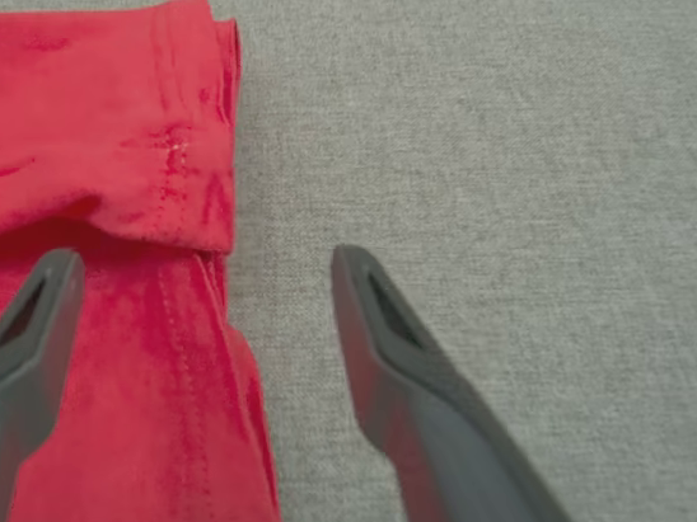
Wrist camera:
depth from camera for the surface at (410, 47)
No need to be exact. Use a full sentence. In this image, the depth of the surface at (410, 47) is roughly 22 centimeters.
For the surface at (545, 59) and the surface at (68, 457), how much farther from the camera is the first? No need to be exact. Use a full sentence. The additional distance from the camera to the surface at (545, 59), beyond the surface at (68, 457), is 10 centimeters.
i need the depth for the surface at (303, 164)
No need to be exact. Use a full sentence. From where the picture was taken, the surface at (303, 164) is about 18 centimeters away.
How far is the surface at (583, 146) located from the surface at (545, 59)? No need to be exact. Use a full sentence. A string stretched from the surface at (583, 146) to the surface at (545, 59) would measure 4 centimeters.
